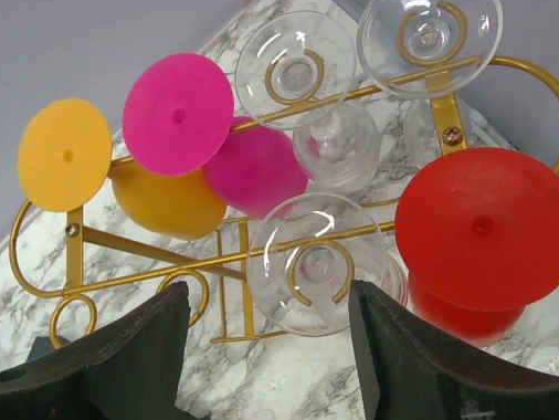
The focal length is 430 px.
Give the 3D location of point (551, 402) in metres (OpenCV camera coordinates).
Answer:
(0.026, 0.019, 0.040)

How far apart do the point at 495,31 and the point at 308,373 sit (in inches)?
17.33

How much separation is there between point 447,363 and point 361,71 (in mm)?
185

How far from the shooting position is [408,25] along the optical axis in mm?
225

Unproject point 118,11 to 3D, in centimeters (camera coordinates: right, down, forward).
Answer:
(-20.7, -25.5, 57.4)

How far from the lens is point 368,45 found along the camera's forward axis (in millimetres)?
229

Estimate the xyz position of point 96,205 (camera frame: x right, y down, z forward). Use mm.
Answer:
(-291, -7, 693)

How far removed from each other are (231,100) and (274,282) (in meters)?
0.109

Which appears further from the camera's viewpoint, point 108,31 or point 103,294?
point 103,294

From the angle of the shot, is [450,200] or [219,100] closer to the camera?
[450,200]

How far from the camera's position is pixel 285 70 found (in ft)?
0.812

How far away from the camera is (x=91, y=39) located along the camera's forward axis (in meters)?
0.578

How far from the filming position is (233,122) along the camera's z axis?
25.6 cm

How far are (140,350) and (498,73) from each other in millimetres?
487

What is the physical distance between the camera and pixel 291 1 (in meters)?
0.653

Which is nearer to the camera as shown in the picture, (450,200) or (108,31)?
(450,200)

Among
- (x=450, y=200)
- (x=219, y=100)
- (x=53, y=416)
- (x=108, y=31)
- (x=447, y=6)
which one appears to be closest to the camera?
(x=53, y=416)

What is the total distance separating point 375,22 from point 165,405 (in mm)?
206

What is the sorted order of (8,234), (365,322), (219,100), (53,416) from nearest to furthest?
1. (53,416)
2. (365,322)
3. (219,100)
4. (8,234)

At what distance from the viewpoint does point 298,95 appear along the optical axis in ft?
0.798

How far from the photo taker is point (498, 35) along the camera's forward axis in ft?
0.695

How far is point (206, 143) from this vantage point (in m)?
0.253

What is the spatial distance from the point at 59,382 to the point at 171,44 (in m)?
0.664
